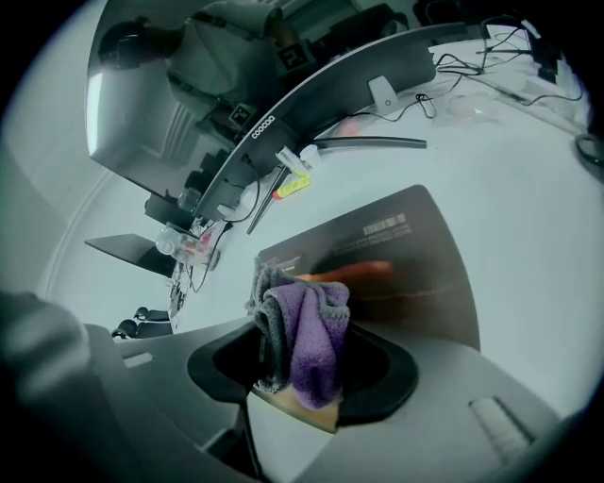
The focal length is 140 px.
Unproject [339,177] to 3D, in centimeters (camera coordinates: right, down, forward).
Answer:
(5.1, -9.2, 18.3)

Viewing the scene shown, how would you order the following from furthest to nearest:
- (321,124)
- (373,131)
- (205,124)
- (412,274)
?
(205,124) → (321,124) → (373,131) → (412,274)

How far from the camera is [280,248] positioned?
0.659ft

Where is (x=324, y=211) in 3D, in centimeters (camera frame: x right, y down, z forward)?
(2.8, -4.0, 17.4)

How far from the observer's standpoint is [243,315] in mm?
199

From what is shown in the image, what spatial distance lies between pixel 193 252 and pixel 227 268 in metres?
0.135

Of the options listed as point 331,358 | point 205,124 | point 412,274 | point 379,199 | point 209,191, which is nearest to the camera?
point 331,358

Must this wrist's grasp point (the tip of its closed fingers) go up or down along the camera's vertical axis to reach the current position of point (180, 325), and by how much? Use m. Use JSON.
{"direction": "down", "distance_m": 0.337}

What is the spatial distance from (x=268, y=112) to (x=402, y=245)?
219 mm

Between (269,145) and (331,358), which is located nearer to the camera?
(331,358)

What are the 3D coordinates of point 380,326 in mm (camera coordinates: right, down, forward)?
(56, 58, 85)

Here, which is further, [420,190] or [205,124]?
[205,124]

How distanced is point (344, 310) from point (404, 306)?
0.046m

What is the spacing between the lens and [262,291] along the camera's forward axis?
8.6 cm

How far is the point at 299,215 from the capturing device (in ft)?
0.675

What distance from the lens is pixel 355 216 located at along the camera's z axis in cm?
14.0

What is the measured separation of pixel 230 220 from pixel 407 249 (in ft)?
1.673

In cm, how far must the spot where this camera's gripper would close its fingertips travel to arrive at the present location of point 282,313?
3.8

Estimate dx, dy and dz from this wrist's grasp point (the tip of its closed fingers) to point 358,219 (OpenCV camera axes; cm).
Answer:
(6.3, -7.8, 2.9)

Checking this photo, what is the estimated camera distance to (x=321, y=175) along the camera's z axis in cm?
21.4

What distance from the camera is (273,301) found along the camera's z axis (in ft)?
0.246

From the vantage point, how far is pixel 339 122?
0.746ft

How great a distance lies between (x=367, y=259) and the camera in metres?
0.113

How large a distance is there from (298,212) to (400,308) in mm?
174

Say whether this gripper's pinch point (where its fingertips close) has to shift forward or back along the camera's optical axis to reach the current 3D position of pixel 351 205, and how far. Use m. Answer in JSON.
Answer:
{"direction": "forward", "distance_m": 0.043}

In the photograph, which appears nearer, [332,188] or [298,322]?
[298,322]

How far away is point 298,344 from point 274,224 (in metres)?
0.206
